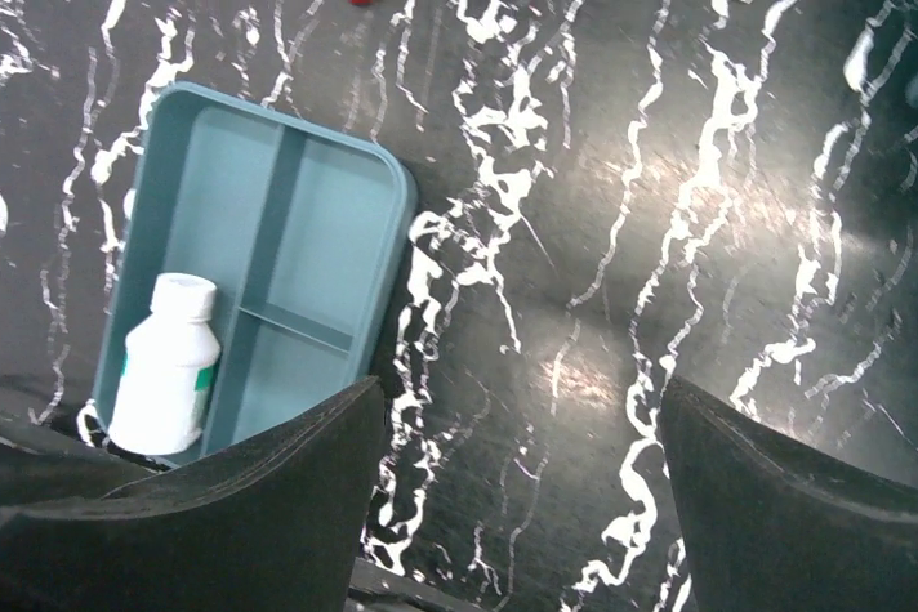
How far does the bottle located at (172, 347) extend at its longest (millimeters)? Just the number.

107

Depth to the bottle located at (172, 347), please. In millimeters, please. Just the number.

311

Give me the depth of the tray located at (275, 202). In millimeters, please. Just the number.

317

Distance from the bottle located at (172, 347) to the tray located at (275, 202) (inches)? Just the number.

3.9

